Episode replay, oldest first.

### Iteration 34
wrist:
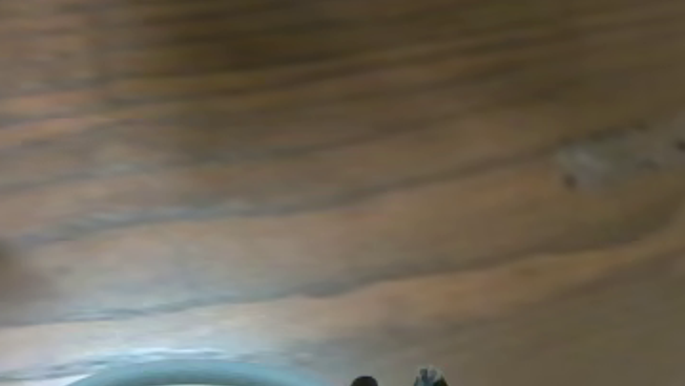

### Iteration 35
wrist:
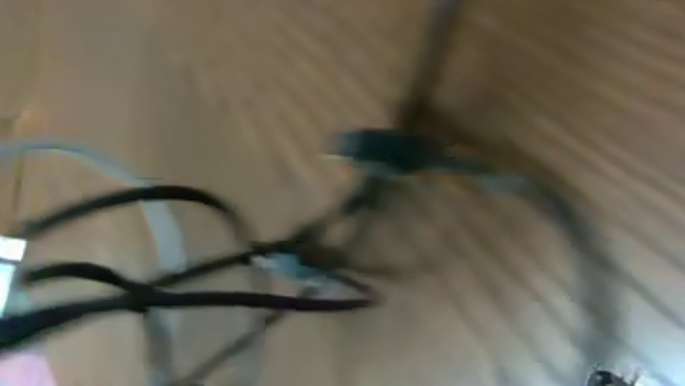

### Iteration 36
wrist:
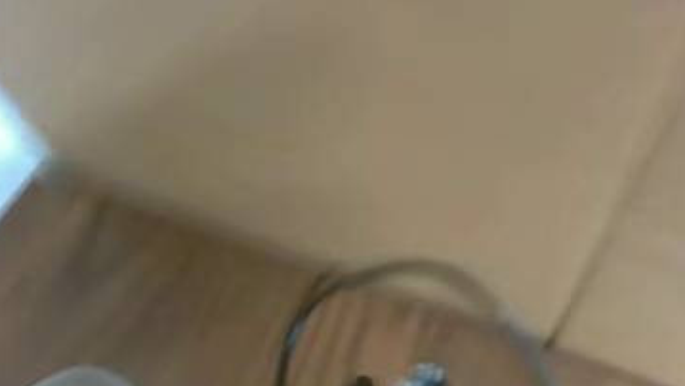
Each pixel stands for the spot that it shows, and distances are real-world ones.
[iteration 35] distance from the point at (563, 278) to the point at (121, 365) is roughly 44 cm
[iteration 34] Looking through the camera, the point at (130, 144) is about 17 cm away.
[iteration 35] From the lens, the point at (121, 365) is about 53 cm away.
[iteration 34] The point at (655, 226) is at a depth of 21 cm.
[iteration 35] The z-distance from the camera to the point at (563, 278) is 18 cm.
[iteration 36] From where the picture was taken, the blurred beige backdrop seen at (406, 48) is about 22 cm away.
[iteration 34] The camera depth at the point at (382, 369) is 19 cm.
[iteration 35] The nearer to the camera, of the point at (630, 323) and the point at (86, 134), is the point at (630, 323).
